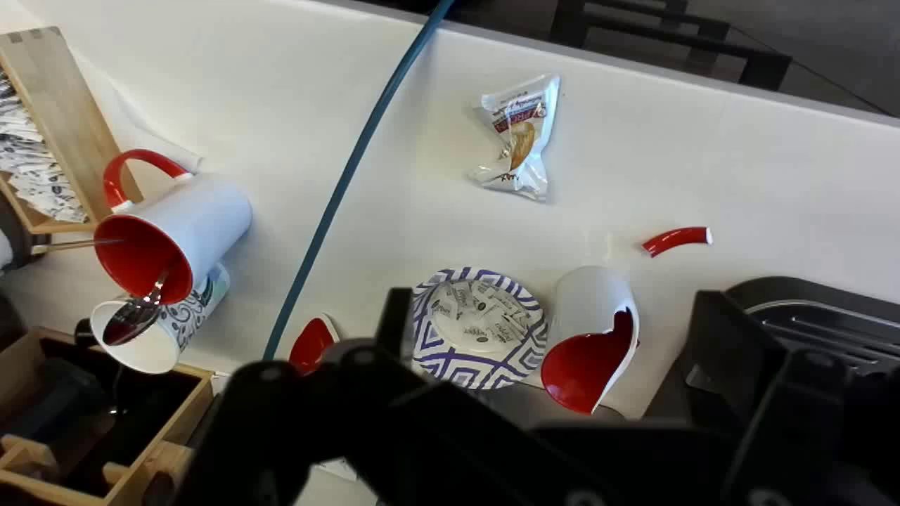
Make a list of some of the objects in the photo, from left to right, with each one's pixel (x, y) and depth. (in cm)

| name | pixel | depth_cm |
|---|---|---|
| white paper packet | [8, 144] | 46.8 |
| white paper packet | [10, 164] | 48.1 |
| white paper packet | [19, 116] | 45.0 |
| wooden organizer | [20, 363] | 67.0 |
| white paper packet | [25, 133] | 45.8 |
| white paper packet | [26, 190] | 49.4 |
| wooden organizer | [39, 65] | 45.0 |
| white paper packet | [69, 213] | 49.9 |
| metal spoon | [138, 315] | 44.6 |
| patterned paper cup | [157, 351] | 49.8 |
| white mug with red handle | [186, 229] | 43.6 |
| red white ceramic shard | [319, 333] | 58.1 |
| patterned paper plate | [434, 354] | 54.0 |
| snack wrapper packet | [522, 115] | 40.4 |
| broken red white mug | [594, 329] | 39.5 |
| red ceramic handle fragment | [663, 242] | 45.1 |

